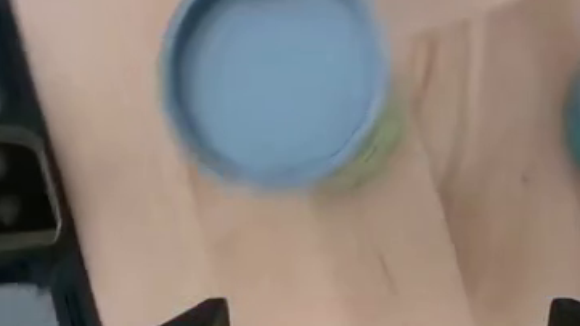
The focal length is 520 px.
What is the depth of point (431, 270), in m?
0.190
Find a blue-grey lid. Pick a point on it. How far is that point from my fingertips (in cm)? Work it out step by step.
Where the fingertips would meet: pixel (399, 318), depth ~ 10.9 cm
Blue-grey lid: pixel (275, 50), depth ~ 14.4 cm
Forward = object depth - fingertip depth = 14.4 - 10.9 = 3.5 cm
Right of the fingertips ~ -3.1 cm
Down from the fingertips ~ -6.8 cm
Straight-line distance = sqrt(forward**2 + right**2 + down**2) = sqrt(3.5**2 + (-3.1)**2 + (-6.8)**2) = 8.3 cm
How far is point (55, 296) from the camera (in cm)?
22.1
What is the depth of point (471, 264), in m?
0.187
